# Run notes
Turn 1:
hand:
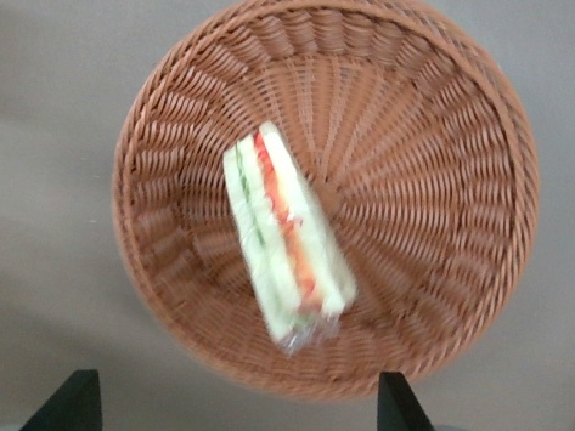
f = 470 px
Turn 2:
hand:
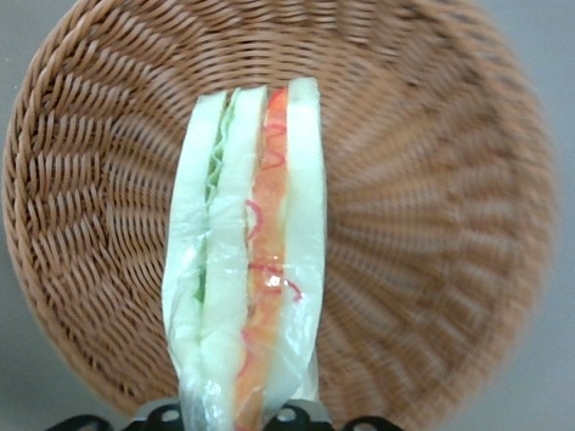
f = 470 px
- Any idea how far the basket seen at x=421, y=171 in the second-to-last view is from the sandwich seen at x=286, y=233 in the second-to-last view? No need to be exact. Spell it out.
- one hundred twenty-six millimetres
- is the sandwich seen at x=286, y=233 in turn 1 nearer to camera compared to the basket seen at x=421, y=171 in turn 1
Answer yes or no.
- yes
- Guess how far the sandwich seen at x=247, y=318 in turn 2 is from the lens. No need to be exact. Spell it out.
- one hundred thirty-one millimetres
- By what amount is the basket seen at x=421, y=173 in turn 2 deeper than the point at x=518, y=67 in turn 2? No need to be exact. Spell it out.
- fifty-five millimetres
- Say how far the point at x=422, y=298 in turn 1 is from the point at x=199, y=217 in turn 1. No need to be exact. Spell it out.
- one hundred eighty-nine millimetres
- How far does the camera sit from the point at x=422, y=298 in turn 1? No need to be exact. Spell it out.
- three hundred seventy-four millimetres
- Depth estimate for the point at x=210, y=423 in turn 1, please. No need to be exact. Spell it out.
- four hundred thirty-six millimetres
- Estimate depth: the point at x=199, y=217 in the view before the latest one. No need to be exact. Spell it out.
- three hundred eighty-one millimetres
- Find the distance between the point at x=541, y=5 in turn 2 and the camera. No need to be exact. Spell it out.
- two hundred sixty-eight millimetres
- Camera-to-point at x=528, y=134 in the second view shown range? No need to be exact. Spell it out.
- two hundred twenty-four millimetres
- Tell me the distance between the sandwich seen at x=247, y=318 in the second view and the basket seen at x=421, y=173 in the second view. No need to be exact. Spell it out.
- one hundred seventy-seven millimetres
